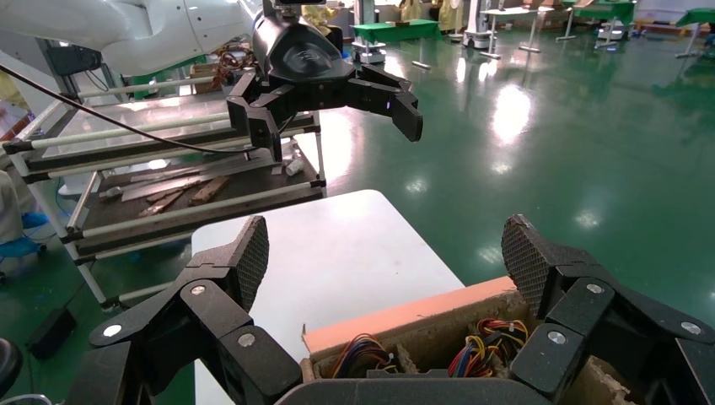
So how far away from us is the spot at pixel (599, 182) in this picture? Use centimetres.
263.1 centimetres
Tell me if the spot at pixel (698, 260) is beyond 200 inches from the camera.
No
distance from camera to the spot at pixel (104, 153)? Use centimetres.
135.8 centimetres
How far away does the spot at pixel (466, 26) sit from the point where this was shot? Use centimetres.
598.5 centimetres
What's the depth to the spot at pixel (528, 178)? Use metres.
2.713 metres
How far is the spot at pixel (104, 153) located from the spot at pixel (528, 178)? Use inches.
101.5 inches
